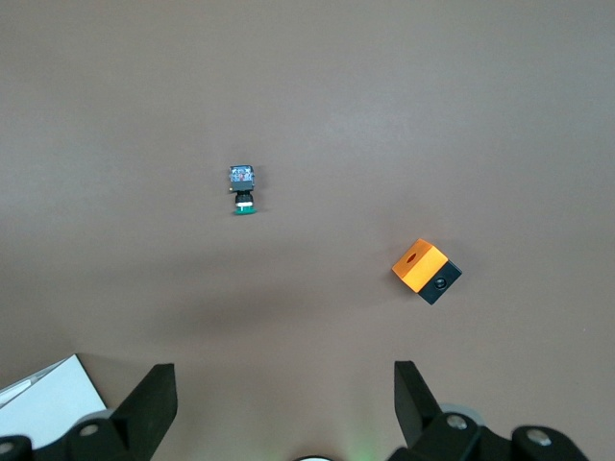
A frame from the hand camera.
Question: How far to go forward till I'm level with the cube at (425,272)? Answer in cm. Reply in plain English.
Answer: Along the tool axis, the cube at (425,272) sits beyond the tool tip by 39.9 cm.

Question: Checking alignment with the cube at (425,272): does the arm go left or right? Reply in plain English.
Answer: In the photo, the cube at (425,272) is found to the right of the gripper.

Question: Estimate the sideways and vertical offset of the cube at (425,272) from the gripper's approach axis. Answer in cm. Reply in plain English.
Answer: The in-plane displacement from the gripper axis to the cube at (425,272) amounts to 19.1 cm right and 4.8 cm down.

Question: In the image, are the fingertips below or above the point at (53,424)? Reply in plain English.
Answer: The fingertips appear above the point at (53,424) in the image.

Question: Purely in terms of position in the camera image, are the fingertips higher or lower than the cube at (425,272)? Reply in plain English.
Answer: In the camera image, the fingertips appear lower than the cube at (425,272).

